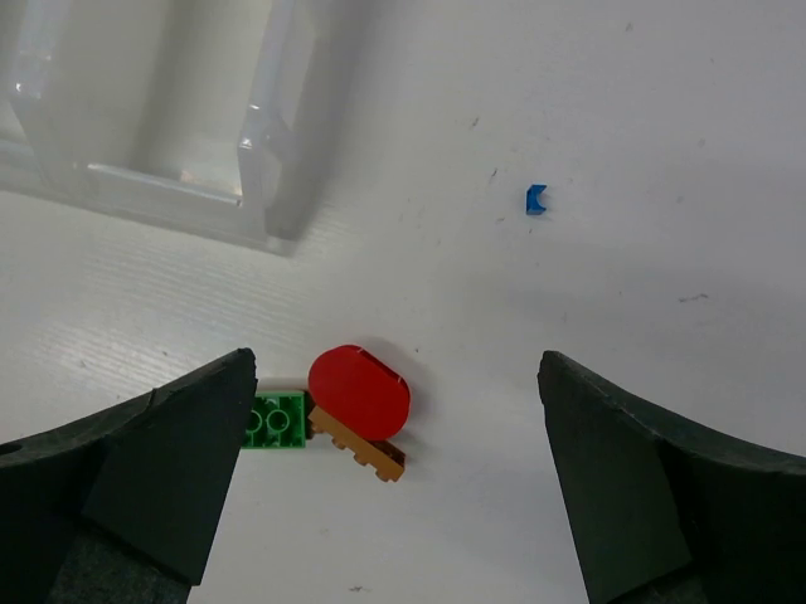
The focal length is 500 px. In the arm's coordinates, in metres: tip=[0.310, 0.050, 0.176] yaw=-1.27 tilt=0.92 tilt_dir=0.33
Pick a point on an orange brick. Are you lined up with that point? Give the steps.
Orange brick: at (358, 451)
Where the gripper would land, going straight down: (415, 341)
Gap right in the image ≈ -0.032 m
Gap up in the image ≈ -0.062 m
Image right, in the arm's axes = (cos(yaw), sin(yaw)) = (cos(-1.27), sin(-1.27)) = (0.296, -0.955)
Image up, in the arm's axes = (-sin(yaw), cos(yaw)) = (0.955, 0.296)
Move = gap right * image right + gap up * image up = -0.032 * (0.296, -0.955) + (-0.062) * (0.955, 0.296) = (-0.069, 0.012) m
Target = tip + move = (0.310, 0.050) + (-0.069, 0.012) = (0.241, 0.062) m
Distance to move = sqrt((-0.069)^2 + 0.012^2) = 0.070 m
Lined up (within 0.02 m)? 0.070 >= 0.02, so no
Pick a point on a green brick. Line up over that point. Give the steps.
Green brick: at (278, 420)
Where the gripper would land, going straight down: (415, 341)
Gap right in the image ≈ -0.079 m
Gap up in the image ≈ -0.047 m
Image right, in the arm's axes = (cos(yaw), sin(yaw)) = (cos(-1.27), sin(-1.27)) = (0.296, -0.955)
Image up, in the arm's axes = (-sin(yaw), cos(yaw)) = (0.955, 0.296)
Move = gap right * image right + gap up * image up = -0.079 * (0.296, -0.955) + (-0.047) * (0.955, 0.296) = (-0.068, 0.062) m
Target = tip + move = (0.310, 0.050) + (-0.068, 0.062) = (0.242, 0.112) m
Distance to move = sqrt((-0.068)^2 + 0.062^2) = 0.092 m
Already lined up (within 0.02 m)? 0.092 >= 0.02, so no
